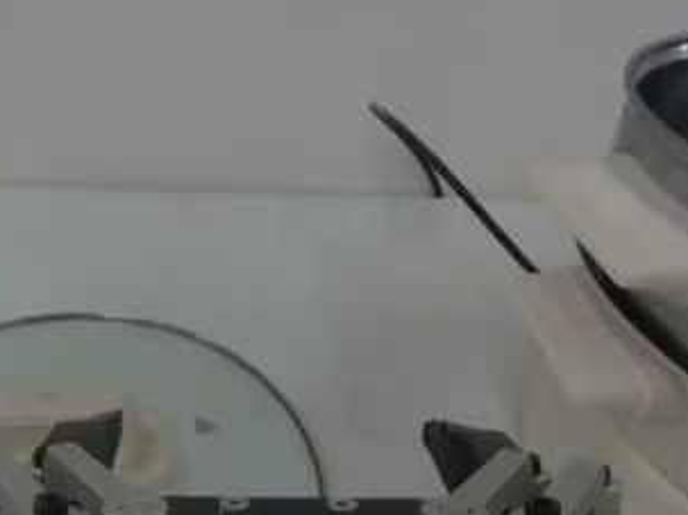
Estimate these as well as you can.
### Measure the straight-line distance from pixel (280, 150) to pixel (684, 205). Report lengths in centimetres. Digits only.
40

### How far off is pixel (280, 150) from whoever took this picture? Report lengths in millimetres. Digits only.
644

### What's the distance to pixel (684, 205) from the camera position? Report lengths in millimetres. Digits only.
296

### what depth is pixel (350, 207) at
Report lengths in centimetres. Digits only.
66

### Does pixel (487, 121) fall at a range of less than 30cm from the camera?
no

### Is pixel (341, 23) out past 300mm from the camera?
yes

